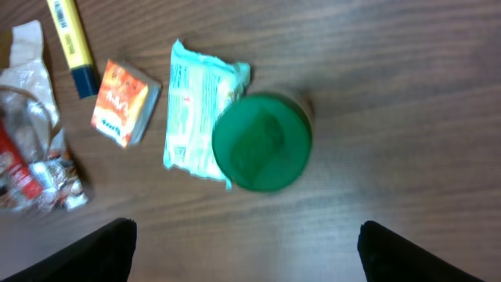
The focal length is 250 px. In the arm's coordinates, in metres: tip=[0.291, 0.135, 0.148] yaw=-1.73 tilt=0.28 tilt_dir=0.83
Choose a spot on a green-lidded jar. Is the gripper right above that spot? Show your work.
Green-lidded jar: at (261, 134)
Spot straight below the gripper: (275, 163)
Offset right in the image: about -0.010 m
Offset up in the image: about 0.019 m
Image right, in the arm's axes = (cos(yaw), sin(yaw)) = (cos(-1.73), sin(-1.73)) = (-0.159, -0.987)
Image up, in the arm's axes = (-sin(yaw), cos(yaw)) = (0.987, -0.159)
Move = offset right * image right + offset up * image up = -0.010 * (-0.159, -0.987) + 0.019 * (0.987, -0.159) = (0.020, 0.007) m
New position = tip + move = (0.291, 0.135) + (0.020, 0.007) = (0.311, 0.142) m
Length of the move = sqrt(0.020^2 + 0.007^2) = 0.021 m
Lined up (within 0.02 m)? 0.021 >= 0.02, so no
